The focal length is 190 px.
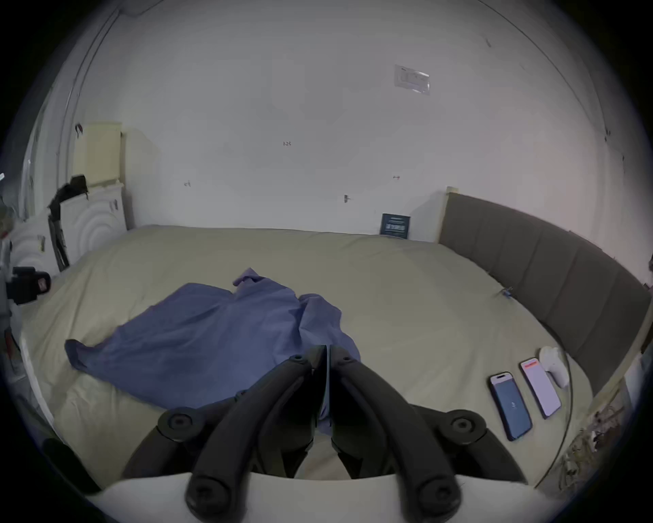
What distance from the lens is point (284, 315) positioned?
0.363m

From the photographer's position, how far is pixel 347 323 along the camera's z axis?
0.387m

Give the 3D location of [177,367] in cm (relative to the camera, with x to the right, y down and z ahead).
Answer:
(-24.9, 17.7, 22.7)

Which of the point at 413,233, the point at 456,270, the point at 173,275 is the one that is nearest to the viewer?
the point at 173,275

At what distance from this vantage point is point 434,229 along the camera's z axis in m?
1.092

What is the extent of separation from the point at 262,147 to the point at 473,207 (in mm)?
1101

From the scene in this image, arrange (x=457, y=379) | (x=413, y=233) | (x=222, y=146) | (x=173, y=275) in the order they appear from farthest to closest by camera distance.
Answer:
(x=413, y=233) > (x=222, y=146) > (x=173, y=275) > (x=457, y=379)

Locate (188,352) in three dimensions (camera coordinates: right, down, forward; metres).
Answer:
(-0.245, 0.160, 0.260)

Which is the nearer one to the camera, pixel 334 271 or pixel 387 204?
pixel 334 271

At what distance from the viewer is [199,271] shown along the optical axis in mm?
516

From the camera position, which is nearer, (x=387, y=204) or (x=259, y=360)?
(x=259, y=360)

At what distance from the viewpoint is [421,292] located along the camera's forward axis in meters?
0.505

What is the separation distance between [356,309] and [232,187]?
95.6 cm

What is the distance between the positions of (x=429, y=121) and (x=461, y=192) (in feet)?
1.578

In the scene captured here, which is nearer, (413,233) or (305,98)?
(305,98)

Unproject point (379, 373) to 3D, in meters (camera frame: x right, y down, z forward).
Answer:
(0.088, 0.186, 0.281)

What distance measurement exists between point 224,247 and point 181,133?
0.864 m

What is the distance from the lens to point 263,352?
0.287 meters

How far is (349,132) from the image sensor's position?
86.1 centimetres

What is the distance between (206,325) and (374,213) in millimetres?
971

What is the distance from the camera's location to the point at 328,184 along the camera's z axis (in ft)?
3.208

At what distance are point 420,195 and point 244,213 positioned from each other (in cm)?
102.7

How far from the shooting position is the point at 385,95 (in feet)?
2.506
